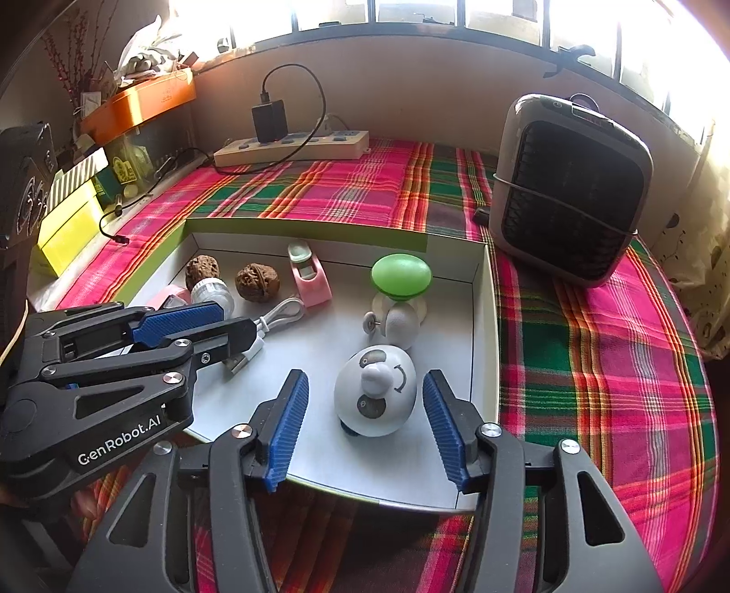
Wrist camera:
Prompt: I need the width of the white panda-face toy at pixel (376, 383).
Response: about 3.8 cm

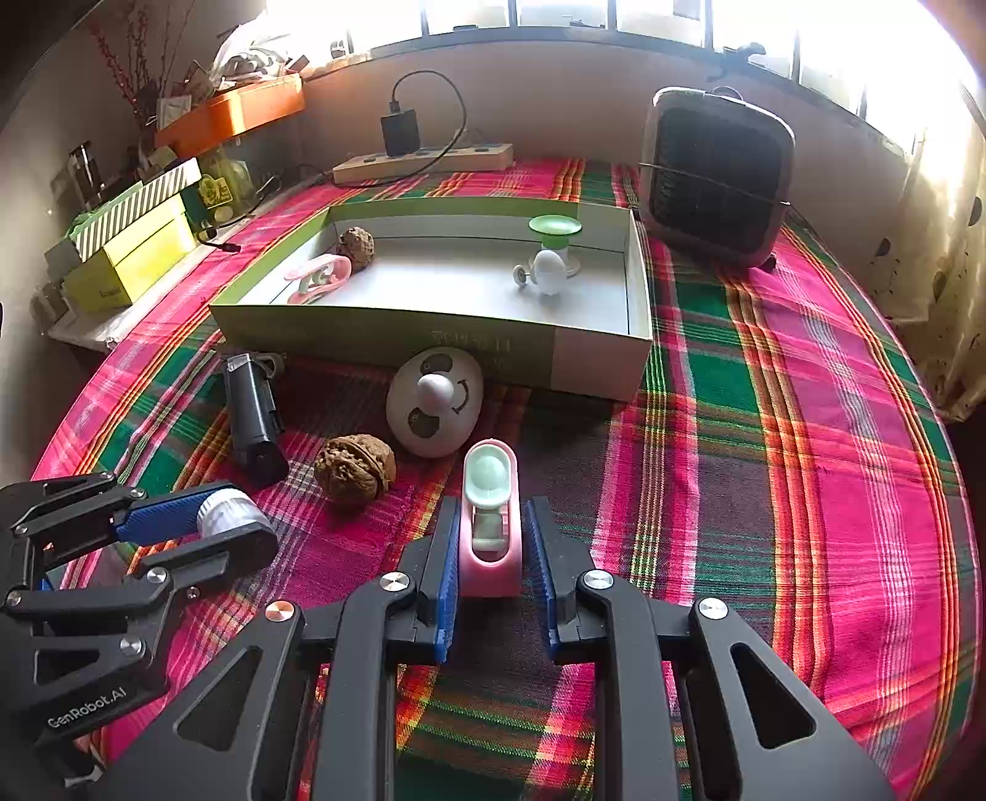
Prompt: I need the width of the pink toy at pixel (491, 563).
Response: about 1.7 cm

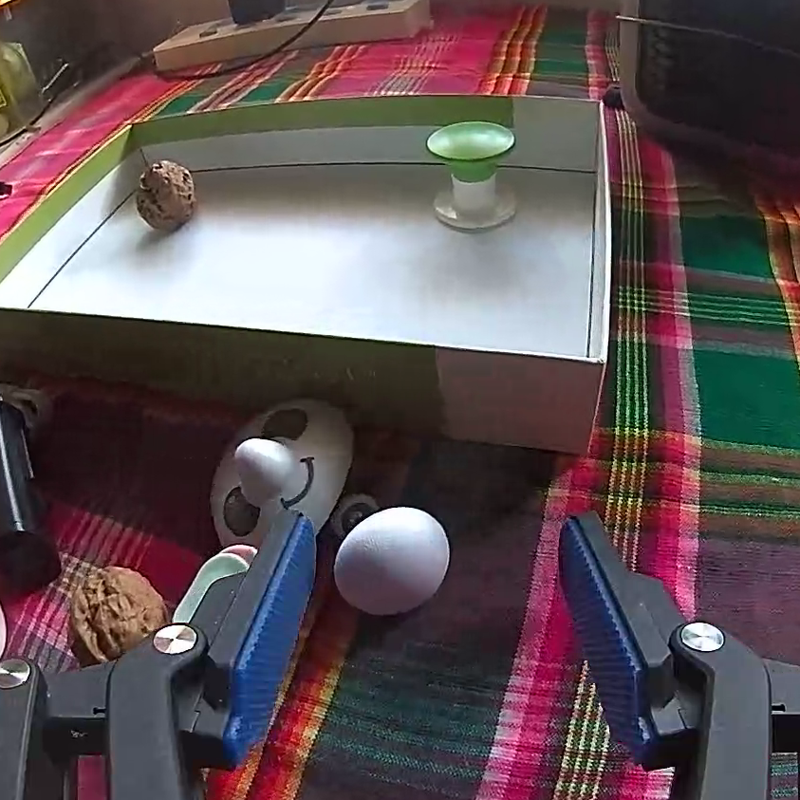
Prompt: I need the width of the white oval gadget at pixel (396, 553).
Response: about 2.4 cm

